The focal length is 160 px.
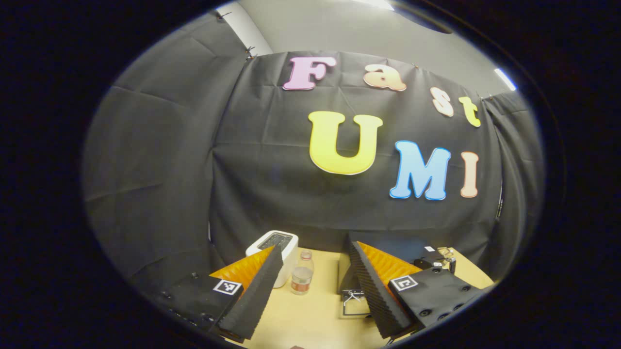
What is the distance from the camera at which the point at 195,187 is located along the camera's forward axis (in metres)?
0.57

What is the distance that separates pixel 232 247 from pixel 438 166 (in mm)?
1247

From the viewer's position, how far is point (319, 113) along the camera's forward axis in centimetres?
68.6

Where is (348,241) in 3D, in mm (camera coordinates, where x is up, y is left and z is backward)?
(-271, -138, -530)

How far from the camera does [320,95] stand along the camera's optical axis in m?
0.69

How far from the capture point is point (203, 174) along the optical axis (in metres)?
0.61

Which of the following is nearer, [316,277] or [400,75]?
[316,277]

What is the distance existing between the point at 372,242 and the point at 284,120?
722 mm

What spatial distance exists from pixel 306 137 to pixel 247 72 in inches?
27.35

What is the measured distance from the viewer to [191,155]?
0.54m

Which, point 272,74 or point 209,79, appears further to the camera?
point 272,74

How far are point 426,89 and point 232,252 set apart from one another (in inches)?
63.10

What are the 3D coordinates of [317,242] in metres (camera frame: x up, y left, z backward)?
(-0.369, -0.031, -0.724)

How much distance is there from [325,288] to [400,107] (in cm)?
97.3

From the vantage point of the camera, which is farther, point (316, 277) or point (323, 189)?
point (323, 189)

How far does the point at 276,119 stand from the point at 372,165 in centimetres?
53.0

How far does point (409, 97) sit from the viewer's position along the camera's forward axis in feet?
2.00

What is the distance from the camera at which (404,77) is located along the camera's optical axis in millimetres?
603

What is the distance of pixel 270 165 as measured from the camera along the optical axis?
0.72 meters

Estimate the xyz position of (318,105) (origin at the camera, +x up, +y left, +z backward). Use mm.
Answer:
(408, -38, -697)

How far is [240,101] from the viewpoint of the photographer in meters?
0.73
